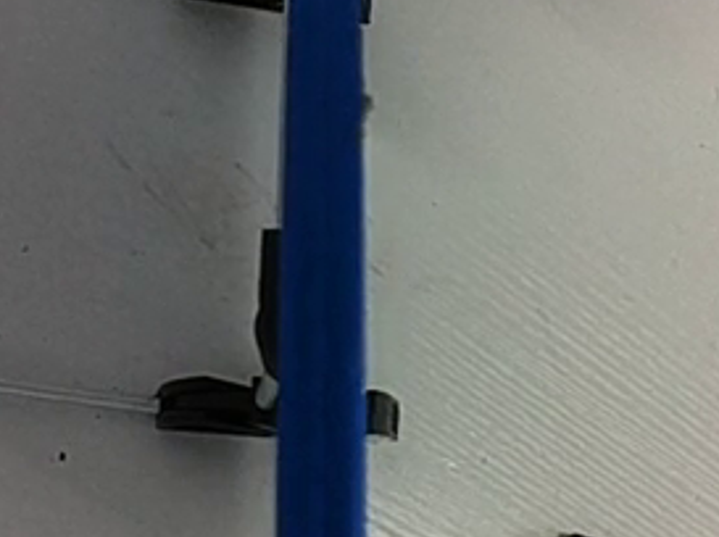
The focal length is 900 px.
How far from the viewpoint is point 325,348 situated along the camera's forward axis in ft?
0.20

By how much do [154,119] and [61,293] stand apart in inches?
2.71

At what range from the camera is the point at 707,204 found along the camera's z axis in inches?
14.71

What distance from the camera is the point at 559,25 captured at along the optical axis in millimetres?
375

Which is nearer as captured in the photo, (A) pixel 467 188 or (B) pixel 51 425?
(B) pixel 51 425

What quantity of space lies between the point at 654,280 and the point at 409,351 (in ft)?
0.37

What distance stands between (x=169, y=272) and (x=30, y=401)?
0.06 metres

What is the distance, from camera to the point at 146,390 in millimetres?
270

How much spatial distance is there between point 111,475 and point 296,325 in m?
0.22

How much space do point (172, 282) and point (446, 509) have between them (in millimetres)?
117

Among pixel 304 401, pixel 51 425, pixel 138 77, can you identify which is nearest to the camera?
pixel 304 401

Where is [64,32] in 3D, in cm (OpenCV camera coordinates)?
(-10.4, -8.2, 29.5)

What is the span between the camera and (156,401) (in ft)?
0.88

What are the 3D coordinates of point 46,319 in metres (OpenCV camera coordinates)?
(-0.096, 0.017, 0.265)

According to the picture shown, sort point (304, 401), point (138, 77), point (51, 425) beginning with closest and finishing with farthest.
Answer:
1. point (304, 401)
2. point (51, 425)
3. point (138, 77)

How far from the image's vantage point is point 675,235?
1.184 ft

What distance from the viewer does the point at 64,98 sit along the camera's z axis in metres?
0.29

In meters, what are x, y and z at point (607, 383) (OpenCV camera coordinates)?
(0.093, 0.044, 0.327)

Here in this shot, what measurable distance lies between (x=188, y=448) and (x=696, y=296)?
0.21 m

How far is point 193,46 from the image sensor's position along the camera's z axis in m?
0.31

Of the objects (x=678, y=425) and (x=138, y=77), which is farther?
(x=678, y=425)

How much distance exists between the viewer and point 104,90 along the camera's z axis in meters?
0.29

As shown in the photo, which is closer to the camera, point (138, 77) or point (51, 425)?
point (51, 425)
